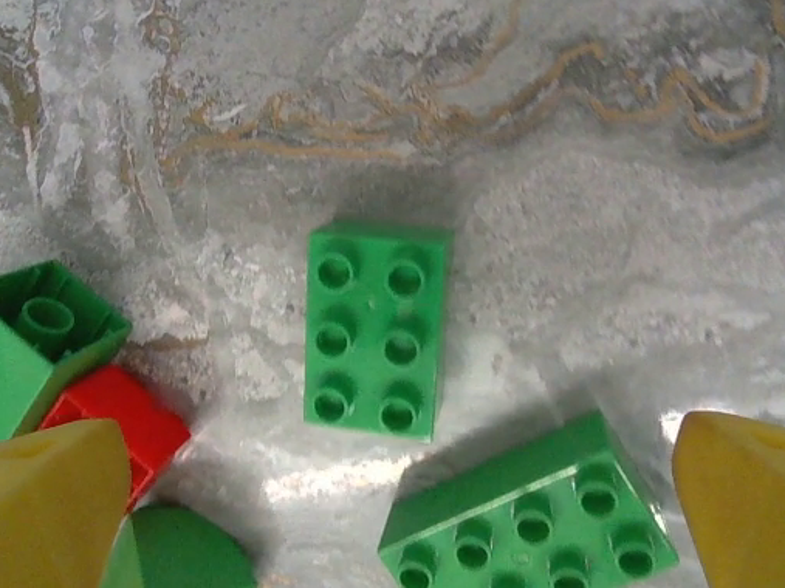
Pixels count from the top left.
(1) How far is it from the fingertips to the small green brick at (16,333) (millimeters)?
Solution: 107 mm.
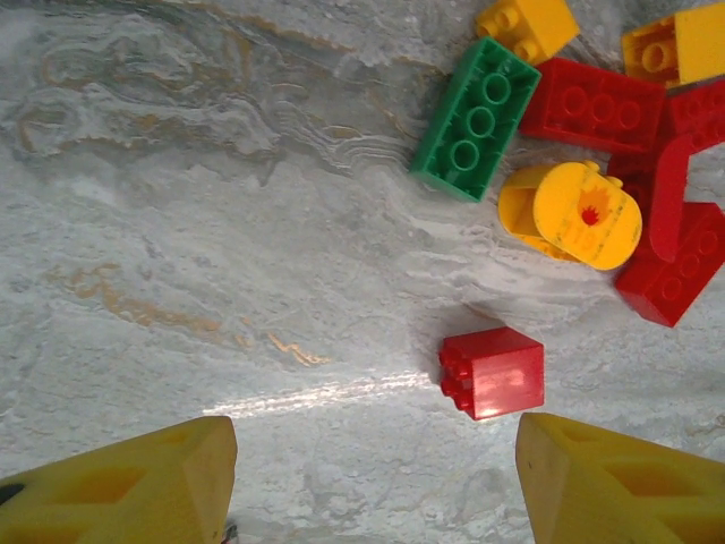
(2) How far is it from the fingertips to the yellow brick at (535,28) (millimeters)?
Solution: 178 mm.
